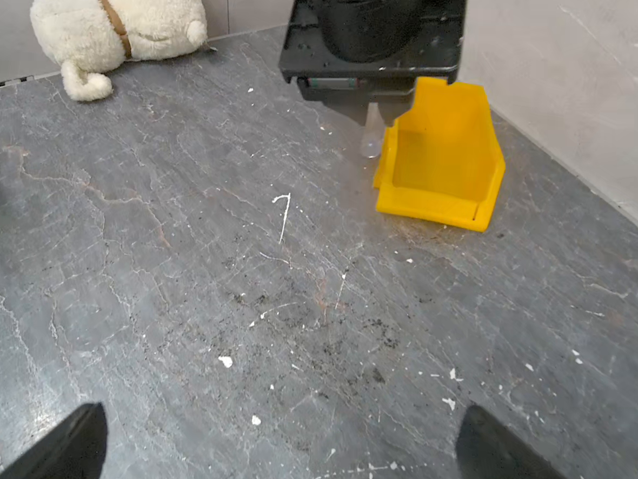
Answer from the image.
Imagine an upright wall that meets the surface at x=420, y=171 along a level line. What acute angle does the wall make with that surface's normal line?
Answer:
2 deg.
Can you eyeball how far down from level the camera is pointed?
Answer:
56 deg.
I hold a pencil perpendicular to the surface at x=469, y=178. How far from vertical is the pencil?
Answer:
86 deg.
